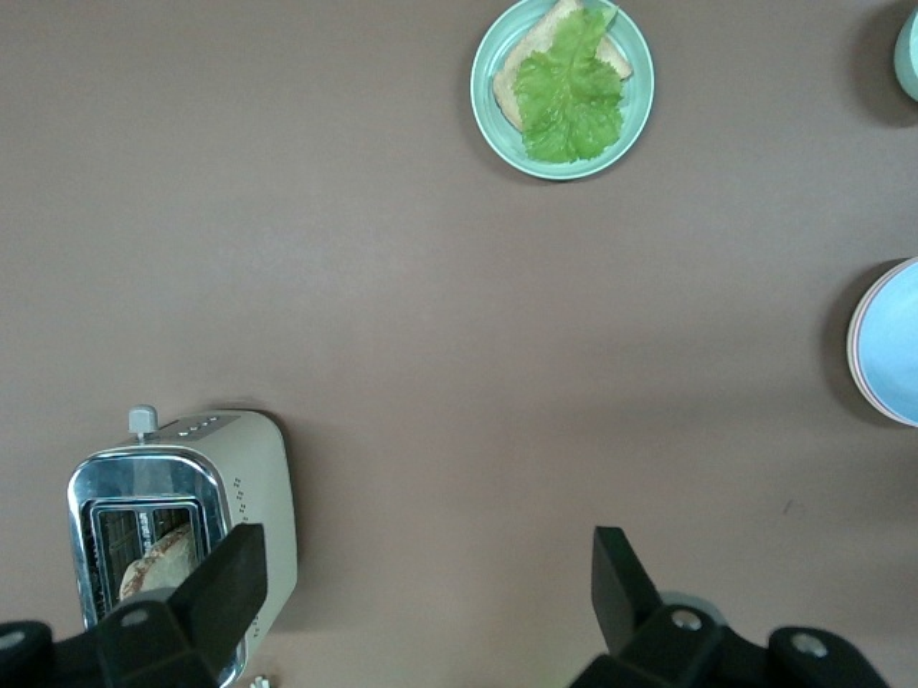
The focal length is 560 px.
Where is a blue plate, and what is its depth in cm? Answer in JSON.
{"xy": [892, 346], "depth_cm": 62.5}
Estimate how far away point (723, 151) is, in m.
0.619
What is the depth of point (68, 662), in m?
0.103
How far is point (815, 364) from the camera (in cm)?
64.7
